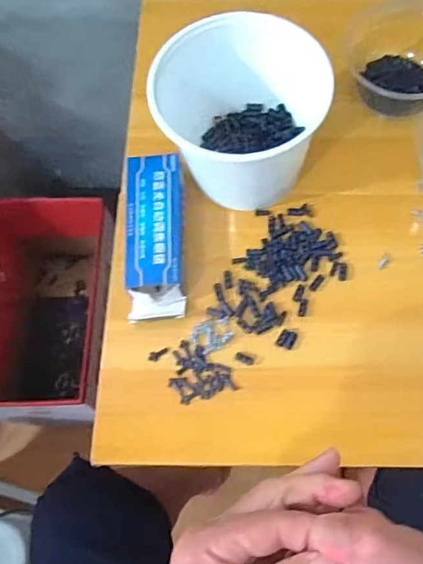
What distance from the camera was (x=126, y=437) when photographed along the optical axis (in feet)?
1.569

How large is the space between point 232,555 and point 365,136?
0.508 meters

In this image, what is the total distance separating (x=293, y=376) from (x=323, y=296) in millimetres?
89

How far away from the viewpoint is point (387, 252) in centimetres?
52.8

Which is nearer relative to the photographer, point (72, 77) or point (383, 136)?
point (383, 136)

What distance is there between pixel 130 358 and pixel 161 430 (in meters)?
0.082

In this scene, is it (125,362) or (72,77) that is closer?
(125,362)

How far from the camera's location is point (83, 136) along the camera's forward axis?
0.957 m

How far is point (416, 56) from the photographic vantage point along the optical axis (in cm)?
60.9

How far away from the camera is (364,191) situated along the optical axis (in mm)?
563

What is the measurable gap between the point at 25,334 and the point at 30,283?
0.336 ft

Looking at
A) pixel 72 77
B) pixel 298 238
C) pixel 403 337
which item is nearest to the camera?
pixel 403 337

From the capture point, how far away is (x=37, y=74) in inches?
34.44

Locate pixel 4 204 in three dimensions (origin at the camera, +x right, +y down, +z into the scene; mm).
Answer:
(-378, -135, 1018)

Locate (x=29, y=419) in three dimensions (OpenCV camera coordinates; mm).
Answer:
(-328, 254, 924)

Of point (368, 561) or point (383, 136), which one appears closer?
point (368, 561)

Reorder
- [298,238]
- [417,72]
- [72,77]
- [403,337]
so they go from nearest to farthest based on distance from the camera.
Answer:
[403,337] → [298,238] → [417,72] → [72,77]

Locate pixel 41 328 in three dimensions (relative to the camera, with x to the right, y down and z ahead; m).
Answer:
(-0.345, 0.102, 1.078)

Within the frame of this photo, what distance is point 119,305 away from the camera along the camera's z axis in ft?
1.766

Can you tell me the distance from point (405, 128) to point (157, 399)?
0.416 m

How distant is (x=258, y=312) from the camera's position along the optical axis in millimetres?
514

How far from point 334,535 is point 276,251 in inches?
14.12

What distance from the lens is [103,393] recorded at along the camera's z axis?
1.654 ft
